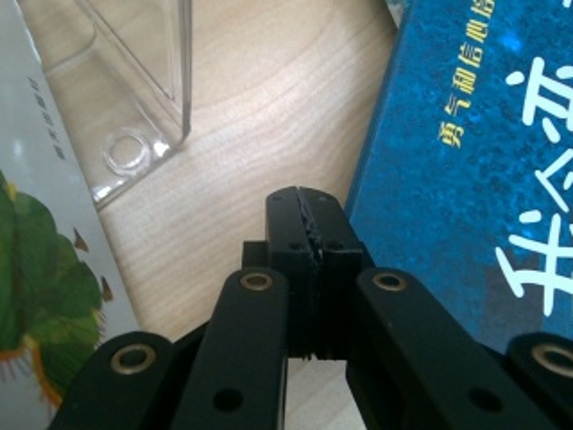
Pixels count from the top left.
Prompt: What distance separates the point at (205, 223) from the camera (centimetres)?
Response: 12.6 cm

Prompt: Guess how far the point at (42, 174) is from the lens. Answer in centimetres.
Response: 9.0 cm

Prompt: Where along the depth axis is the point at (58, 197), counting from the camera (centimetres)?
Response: 9.3 cm

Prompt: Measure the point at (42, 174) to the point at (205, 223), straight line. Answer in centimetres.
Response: 5.0 cm

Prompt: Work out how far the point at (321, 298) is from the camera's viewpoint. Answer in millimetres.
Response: 83 mm

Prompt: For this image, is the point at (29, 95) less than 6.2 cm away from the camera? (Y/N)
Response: N

